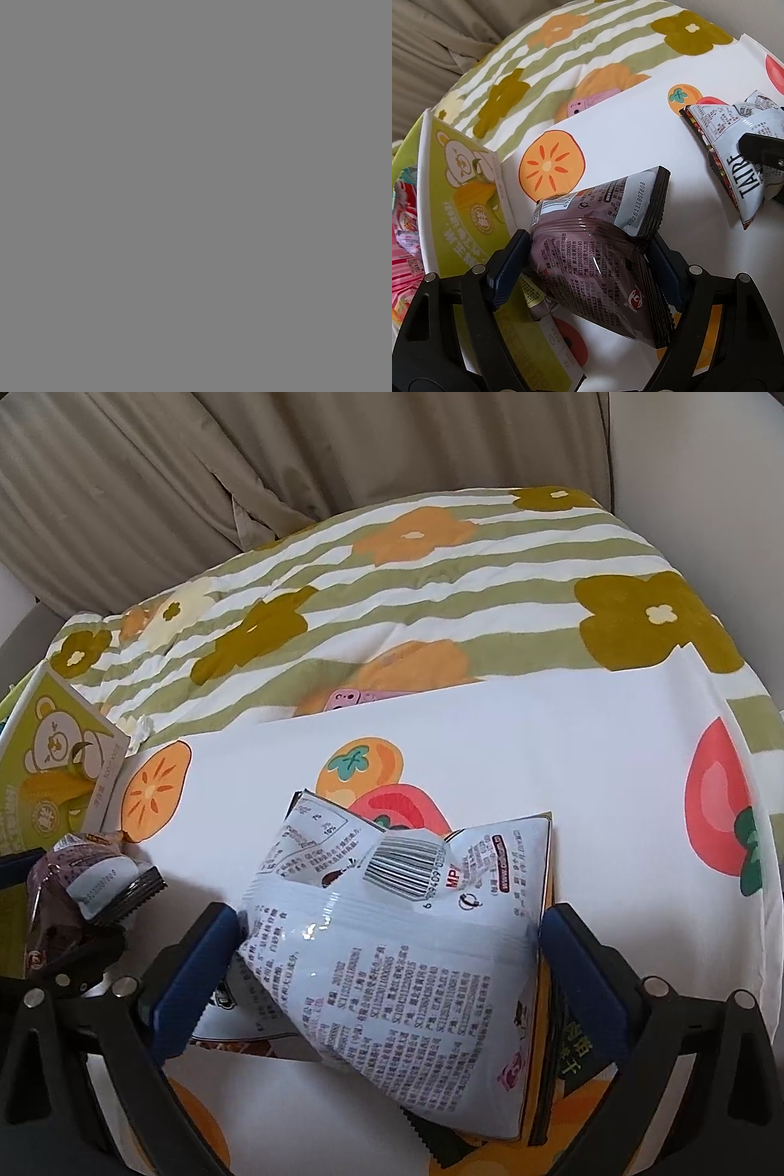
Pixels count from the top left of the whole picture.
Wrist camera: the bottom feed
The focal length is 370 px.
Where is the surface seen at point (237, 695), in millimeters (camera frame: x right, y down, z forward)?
(-241, -141, 536)

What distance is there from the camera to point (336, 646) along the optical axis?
20.55 inches

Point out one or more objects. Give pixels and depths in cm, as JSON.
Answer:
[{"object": "fruit-print cloth", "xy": [506, 728], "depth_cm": 17.0}, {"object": "white snack packet", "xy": [386, 970], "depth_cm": 9.0}, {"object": "white bag", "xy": [405, 934], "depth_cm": 9.6}]

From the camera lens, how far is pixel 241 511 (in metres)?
0.853

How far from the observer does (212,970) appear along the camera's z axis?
8.3cm

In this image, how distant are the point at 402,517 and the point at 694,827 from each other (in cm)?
89.3

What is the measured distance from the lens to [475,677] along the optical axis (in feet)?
1.402

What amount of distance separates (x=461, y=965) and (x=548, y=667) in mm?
399

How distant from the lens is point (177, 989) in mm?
65

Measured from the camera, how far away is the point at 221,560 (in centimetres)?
103.8

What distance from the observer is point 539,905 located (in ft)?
0.356

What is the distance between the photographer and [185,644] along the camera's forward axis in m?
0.733

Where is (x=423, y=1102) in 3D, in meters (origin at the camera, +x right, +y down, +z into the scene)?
(0.009, 0.083, 0.070)

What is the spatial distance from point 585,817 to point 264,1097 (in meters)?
0.184

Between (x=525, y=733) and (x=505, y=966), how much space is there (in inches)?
4.28

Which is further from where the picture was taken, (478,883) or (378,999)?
(478,883)

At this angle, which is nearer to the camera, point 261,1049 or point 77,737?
point 261,1049

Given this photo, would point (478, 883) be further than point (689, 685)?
No
